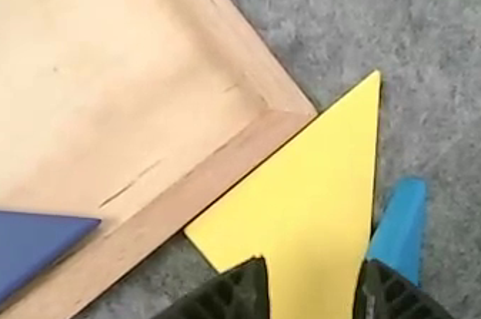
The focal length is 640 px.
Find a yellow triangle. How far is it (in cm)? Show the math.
Pixel: (314, 207)
Endpoints: (188, 238), (365, 249)
Size in pixels = √((365 - 188)² + (249 - 238)²) = 177 px
True size ≈ 4.7 cm
Depth = focal length × true size / size in pixels = 640 × 4.7 / 177 = 17.0 cm
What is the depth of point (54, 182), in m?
0.16
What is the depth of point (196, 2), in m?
0.17
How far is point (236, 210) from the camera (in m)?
0.17
